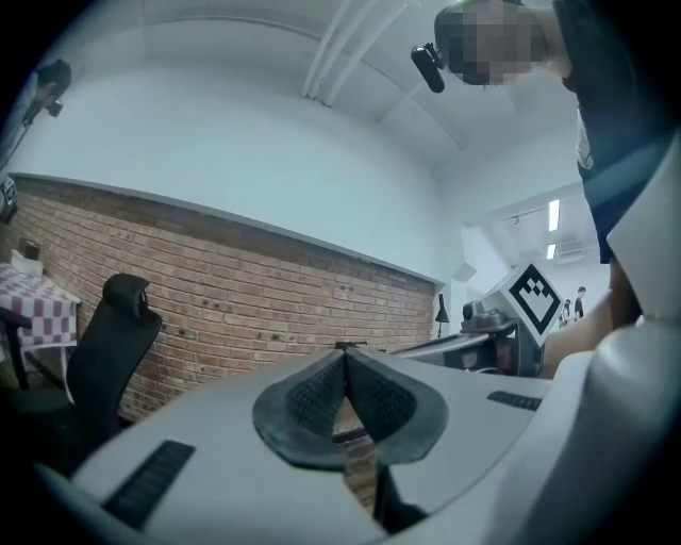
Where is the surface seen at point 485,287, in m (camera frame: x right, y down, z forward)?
(2.393, 0.301, 2.167)

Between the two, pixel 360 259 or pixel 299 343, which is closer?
pixel 299 343

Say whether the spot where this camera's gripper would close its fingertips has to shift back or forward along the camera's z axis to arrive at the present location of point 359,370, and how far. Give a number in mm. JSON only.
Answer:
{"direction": "back", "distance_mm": 22}

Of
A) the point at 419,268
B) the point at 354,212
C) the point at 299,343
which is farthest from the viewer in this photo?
the point at 419,268

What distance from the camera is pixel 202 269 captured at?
2.243 feet

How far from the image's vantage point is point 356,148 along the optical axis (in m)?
1.179

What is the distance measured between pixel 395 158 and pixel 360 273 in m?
1.286

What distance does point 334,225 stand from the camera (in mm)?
957

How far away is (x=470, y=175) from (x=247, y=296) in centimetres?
249.5

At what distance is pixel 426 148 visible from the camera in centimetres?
166.3

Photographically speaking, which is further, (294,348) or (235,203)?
(294,348)

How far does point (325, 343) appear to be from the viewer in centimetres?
95.0

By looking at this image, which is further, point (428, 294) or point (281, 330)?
point (428, 294)

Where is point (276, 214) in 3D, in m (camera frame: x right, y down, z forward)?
(-0.353, -0.295, 0.793)

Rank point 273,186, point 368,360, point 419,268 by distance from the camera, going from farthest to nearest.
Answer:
point 419,268 > point 273,186 > point 368,360

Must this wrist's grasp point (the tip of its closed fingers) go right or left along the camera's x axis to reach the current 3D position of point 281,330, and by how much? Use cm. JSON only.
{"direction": "left", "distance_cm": 35.1}

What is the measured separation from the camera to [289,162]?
2.855 feet

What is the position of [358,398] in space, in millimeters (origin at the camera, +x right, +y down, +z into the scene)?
(10, 81, 86)

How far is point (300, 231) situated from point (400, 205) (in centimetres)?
93.6

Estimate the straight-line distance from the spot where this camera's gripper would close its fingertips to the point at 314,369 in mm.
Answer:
42

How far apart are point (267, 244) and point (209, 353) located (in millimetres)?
680

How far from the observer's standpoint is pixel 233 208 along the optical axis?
68.8cm

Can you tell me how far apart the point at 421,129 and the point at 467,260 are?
5.265ft

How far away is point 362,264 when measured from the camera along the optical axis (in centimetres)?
117.8

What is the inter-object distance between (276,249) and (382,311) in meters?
0.883

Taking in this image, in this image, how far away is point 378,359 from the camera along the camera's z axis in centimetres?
8.6

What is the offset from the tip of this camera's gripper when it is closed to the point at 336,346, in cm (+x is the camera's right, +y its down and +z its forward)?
(-4.5, 42.8, 84.5)
